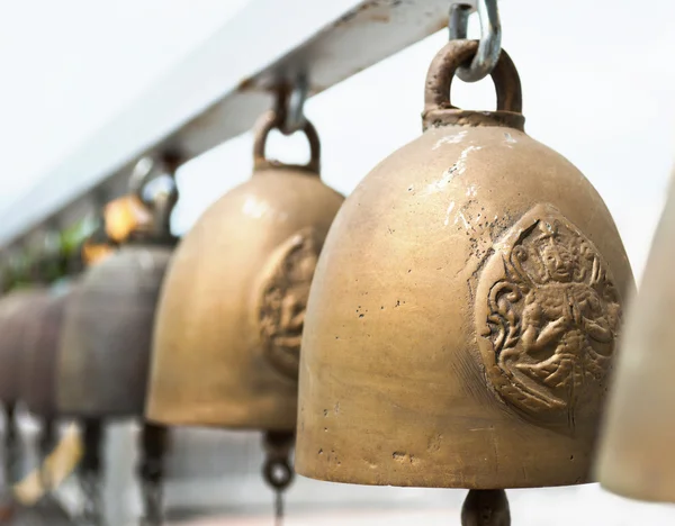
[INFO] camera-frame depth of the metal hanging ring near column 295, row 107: 140.9 centimeters.
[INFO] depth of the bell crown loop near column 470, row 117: 107.9 centimeters.
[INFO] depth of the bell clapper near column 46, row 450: 236.4 centimeters.
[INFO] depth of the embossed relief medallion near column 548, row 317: 98.9 centimeters.
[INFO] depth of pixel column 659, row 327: 80.0 centimeters.
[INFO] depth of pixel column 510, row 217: 100.8 centimeters.
